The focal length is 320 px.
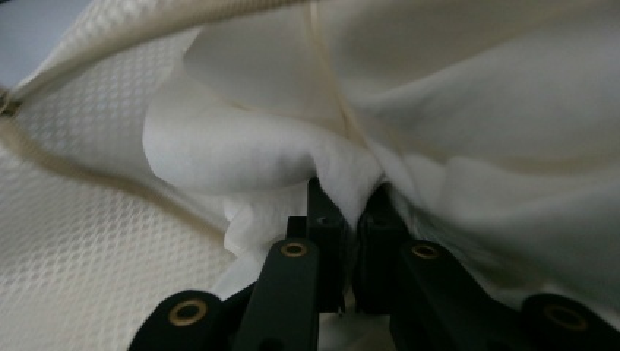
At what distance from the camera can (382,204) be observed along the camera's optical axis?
9.0 cm

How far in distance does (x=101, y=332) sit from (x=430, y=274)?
9.7 centimetres

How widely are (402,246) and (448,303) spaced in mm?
18

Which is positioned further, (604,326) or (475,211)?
(475,211)

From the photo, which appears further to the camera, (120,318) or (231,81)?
(231,81)

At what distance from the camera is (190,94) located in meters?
0.143

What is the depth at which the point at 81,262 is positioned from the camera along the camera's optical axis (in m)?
0.110

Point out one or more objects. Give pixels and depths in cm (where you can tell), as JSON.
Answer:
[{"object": "white cloth", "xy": [344, 171], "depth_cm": 9.5}, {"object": "mesh bag", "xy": [94, 242]}]

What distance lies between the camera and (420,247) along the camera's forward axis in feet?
0.238

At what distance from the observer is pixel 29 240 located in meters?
0.114

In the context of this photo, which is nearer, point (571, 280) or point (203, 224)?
point (571, 280)

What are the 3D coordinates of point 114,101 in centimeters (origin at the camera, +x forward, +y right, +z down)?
(15.4, -9.5, -3.7)

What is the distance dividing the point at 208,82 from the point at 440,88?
3.98 inches

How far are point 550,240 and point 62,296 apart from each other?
14.8 centimetres

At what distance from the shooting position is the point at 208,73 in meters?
0.146

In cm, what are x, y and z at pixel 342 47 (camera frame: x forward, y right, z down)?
(13.9, 1.5, -5.7)

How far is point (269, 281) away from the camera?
0.203 ft

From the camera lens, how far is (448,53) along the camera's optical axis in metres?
0.139
